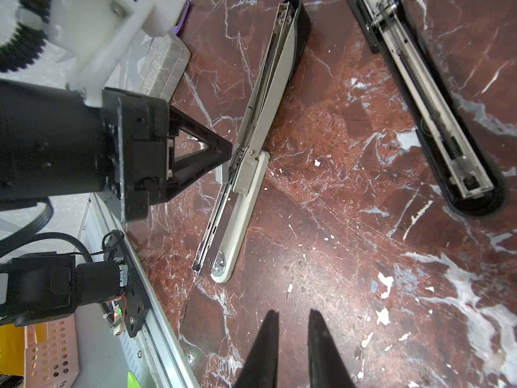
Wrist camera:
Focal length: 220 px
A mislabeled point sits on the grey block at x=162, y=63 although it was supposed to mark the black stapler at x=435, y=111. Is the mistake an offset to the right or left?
left

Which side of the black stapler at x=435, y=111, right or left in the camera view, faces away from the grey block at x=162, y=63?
right

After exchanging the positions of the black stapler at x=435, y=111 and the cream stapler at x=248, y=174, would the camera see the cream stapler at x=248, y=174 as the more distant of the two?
no

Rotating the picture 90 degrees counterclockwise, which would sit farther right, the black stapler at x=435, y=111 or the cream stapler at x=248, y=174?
the cream stapler

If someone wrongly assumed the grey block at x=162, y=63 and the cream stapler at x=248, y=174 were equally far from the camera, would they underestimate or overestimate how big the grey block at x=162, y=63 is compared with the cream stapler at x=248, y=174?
underestimate

